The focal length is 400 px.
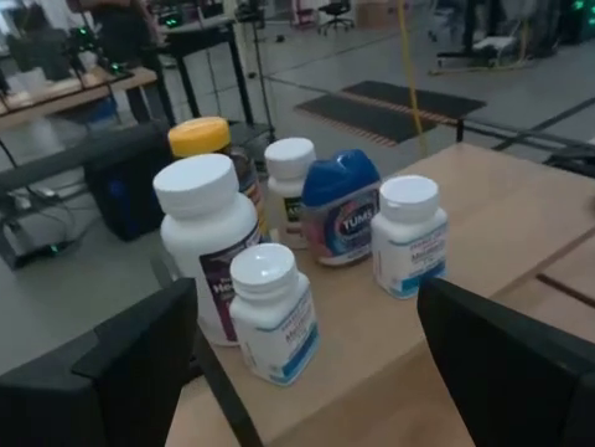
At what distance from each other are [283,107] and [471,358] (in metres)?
3.901

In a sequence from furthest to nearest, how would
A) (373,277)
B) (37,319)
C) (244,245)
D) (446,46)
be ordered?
(446,46), (37,319), (373,277), (244,245)

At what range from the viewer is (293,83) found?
172.39 inches

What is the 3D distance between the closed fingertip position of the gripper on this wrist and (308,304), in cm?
14.7

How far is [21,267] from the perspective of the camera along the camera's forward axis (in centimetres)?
224.8

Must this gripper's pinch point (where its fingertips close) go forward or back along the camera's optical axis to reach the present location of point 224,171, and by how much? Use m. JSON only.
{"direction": "forward", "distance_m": 0.132}

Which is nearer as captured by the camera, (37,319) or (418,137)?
(37,319)

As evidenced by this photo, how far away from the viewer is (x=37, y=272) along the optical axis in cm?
218.4

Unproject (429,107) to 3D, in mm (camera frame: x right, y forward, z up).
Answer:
(1043, 3265, 922)

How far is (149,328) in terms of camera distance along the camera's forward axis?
0.244ft

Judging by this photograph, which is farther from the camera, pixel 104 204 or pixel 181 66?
pixel 181 66

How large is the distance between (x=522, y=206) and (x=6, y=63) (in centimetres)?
307.1

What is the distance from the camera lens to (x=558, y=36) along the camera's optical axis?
396.9cm

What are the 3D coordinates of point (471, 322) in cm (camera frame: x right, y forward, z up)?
(3.5, 8.4, -2.0)

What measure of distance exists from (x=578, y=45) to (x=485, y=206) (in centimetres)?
474.9

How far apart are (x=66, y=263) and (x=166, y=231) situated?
2338 millimetres

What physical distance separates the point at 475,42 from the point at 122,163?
3.697 m

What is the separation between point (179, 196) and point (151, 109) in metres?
2.560

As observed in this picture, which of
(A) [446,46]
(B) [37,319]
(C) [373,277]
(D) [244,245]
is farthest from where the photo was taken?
(A) [446,46]

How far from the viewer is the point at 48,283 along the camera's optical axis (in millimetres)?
2075

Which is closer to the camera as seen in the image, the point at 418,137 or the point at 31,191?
the point at 31,191

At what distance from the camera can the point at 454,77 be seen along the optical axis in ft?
12.444

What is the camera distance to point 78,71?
87.96 inches

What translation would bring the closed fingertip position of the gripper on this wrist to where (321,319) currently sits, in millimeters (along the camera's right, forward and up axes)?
(15, 201, -54)

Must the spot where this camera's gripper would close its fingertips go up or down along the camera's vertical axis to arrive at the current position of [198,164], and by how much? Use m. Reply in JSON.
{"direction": "up", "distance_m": 0.058}

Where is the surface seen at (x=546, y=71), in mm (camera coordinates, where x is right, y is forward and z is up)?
(2130, 3576, 1306)

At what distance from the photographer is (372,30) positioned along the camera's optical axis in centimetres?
555.6
